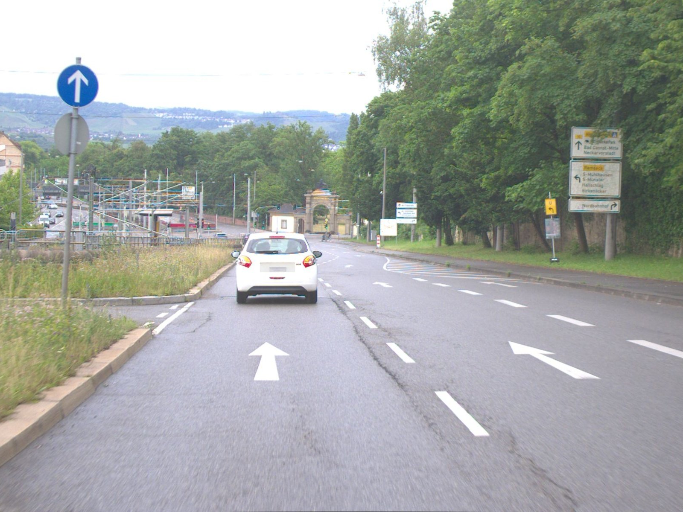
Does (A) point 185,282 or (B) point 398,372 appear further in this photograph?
(A) point 185,282

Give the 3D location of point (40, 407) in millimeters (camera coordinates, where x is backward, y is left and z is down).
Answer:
(-11248, 2309, 1156)

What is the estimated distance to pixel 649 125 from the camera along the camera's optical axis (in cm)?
5214

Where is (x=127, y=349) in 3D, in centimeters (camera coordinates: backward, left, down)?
(-1661, 242, 106)

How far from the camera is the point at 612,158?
57.4m

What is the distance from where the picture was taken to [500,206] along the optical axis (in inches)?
2990

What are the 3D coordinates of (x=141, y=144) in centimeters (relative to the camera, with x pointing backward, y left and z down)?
(-2019, 276, -154)

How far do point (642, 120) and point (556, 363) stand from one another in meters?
37.4

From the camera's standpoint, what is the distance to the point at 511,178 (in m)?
70.3

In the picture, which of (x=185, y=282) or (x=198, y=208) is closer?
(x=185, y=282)

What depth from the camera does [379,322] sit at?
23.6 m

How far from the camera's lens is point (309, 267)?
29052 millimetres

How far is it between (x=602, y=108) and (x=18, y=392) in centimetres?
5618

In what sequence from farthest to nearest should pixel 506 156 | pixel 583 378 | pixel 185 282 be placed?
1. pixel 506 156
2. pixel 185 282
3. pixel 583 378

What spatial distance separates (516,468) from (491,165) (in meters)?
67.4

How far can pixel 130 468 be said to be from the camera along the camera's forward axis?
9439 millimetres

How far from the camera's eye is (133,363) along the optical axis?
1589cm

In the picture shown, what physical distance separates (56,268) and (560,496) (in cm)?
2177

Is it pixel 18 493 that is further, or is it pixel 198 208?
pixel 198 208

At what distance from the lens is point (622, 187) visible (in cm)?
5742

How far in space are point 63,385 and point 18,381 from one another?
2.34 feet

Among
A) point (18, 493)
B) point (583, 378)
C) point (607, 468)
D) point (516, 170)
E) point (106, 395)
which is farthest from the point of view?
point (516, 170)

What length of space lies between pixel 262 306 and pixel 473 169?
49.4 m
